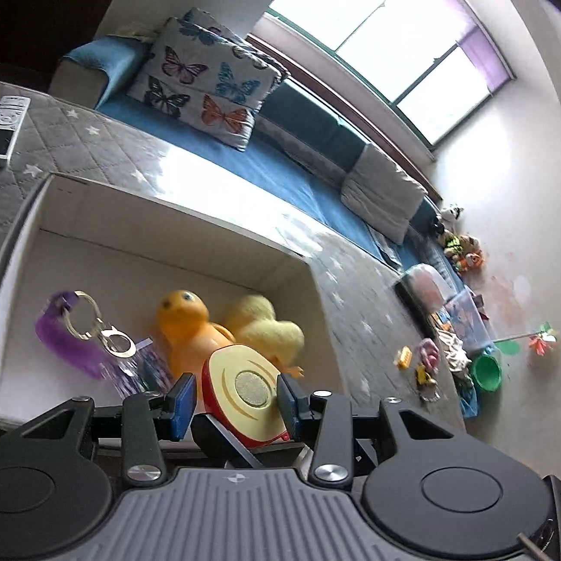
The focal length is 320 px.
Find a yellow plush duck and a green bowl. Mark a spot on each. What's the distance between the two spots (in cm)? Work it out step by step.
Yellow plush duck: pixel (253, 324), depth ≈ 27.5 cm
Green bowl: pixel (486, 370), depth ≈ 153.3 cm
Difference across the image ≈ 158.7 cm
Depth difference = 153.3 - 27.5 = 125.8 cm
Distance = √(difference across the image² + depth difference²) = √(158.7² + 125.8²) = 202.5 cm
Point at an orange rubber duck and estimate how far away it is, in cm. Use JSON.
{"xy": [186, 328], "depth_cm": 24.0}
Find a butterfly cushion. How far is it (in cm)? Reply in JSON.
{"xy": [198, 77], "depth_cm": 115.0}
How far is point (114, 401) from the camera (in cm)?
21.4
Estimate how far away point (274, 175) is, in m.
1.41
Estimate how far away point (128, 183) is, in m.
0.35
